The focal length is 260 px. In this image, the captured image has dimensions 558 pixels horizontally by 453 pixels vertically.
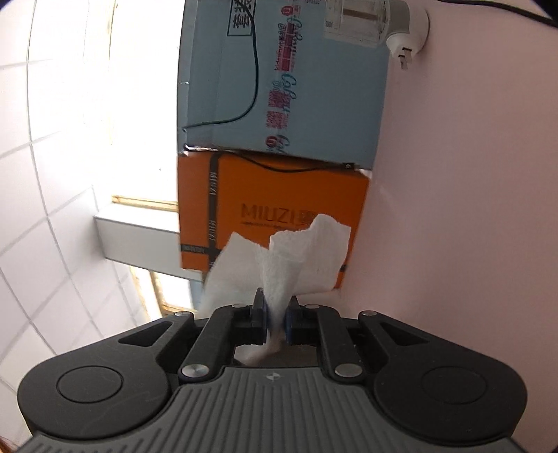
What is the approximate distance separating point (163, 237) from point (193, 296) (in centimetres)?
143.4

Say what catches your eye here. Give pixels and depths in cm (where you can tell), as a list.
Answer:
- pink table [471, 208]: 11.7 cm
- white plug adapter [408, 21]
- crumpled white paper towel [289, 257]

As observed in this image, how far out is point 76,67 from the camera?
4.295ft

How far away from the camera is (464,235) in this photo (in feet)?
0.399

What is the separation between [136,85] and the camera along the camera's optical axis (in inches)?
88.19

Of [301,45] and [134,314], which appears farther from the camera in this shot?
[134,314]

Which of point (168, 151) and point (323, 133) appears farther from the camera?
point (168, 151)

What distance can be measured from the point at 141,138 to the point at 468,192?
3.194 metres

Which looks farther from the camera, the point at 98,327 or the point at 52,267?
the point at 98,327

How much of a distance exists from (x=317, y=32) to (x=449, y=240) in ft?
0.976

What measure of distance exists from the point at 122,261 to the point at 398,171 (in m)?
2.538

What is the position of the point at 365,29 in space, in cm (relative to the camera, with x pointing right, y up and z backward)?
(9.0, 19.4, -17.9)

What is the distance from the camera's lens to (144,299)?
308.5 centimetres

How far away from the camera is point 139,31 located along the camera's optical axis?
1.908 m

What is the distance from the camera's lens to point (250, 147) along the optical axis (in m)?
0.344

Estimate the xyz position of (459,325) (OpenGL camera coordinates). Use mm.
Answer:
(105, -51, -111)

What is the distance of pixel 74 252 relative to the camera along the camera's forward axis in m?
1.794

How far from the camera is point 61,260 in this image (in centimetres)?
161.4
